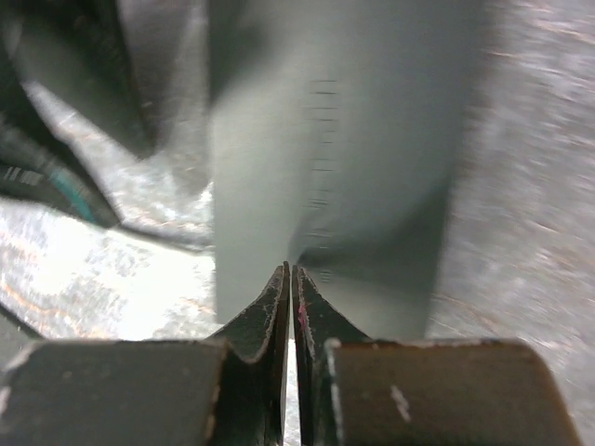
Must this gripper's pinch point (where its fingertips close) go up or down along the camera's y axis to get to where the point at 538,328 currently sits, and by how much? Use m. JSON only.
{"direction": "down", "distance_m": 0.027}

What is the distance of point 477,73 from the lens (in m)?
0.139

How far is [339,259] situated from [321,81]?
6.8cm

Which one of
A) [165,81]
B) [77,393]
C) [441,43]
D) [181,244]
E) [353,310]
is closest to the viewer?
[77,393]

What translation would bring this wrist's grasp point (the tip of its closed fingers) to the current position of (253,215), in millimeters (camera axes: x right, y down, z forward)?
(-16, -24, 4)

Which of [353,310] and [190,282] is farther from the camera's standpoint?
[190,282]

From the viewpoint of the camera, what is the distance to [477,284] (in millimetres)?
165

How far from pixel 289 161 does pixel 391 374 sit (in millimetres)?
116

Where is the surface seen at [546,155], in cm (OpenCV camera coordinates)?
(9.9, -2.7, 14.2)

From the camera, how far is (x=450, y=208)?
158 millimetres

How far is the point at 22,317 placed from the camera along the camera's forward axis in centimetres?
26.5

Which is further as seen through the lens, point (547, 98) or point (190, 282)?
point (190, 282)

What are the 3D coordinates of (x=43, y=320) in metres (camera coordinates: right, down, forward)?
(-0.182, 0.069, 0.259)

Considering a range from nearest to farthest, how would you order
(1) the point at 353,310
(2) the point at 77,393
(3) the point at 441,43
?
(2) the point at 77,393, (3) the point at 441,43, (1) the point at 353,310

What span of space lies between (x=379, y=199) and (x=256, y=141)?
5.3 centimetres

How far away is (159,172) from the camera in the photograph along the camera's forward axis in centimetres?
19.3

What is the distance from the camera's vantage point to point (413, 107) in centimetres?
12.9

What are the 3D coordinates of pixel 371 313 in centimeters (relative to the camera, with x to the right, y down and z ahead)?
(3.1, 3.7, 15.0)

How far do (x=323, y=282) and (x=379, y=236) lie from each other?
0.097 feet

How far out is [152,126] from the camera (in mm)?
186

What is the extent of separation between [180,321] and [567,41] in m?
0.229

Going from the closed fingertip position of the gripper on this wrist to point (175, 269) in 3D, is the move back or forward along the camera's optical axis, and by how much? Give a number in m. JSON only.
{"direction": "forward", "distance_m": 0.062}

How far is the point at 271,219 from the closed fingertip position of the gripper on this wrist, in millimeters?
24

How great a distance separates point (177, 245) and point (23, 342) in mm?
173

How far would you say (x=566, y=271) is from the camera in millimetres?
153

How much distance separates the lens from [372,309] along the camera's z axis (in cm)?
14.9

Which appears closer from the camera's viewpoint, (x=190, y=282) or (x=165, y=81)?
(x=165, y=81)
